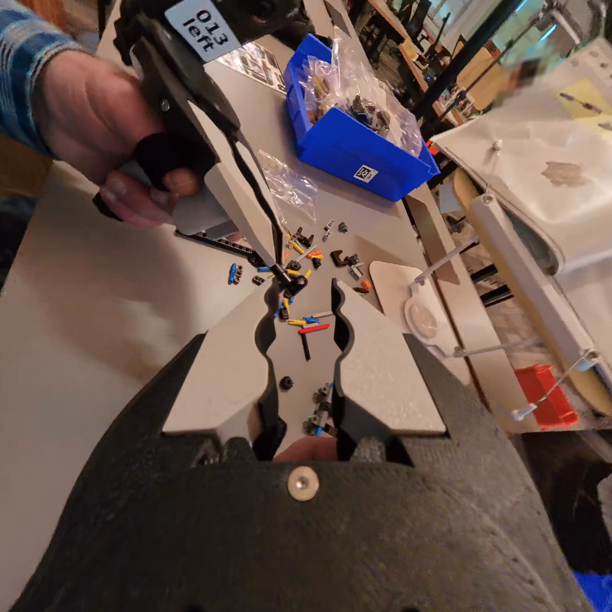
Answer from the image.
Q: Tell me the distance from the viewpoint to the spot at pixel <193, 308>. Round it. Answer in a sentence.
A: In camera coordinates, the spot at pixel <193, 308> has a depth of 25 cm.
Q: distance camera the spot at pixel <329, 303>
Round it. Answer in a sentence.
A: In camera coordinates, the spot at pixel <329, 303> has a depth of 35 cm.
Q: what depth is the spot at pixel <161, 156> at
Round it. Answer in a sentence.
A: The camera's distance to the spot at pixel <161, 156> comes out to 15 cm.
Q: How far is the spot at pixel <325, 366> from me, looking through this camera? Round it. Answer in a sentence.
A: The depth at the spot at pixel <325, 366> is 30 cm.
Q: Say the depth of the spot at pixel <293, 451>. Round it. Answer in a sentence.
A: The estimated depth of the spot at pixel <293, 451> from the camera is 23 cm.
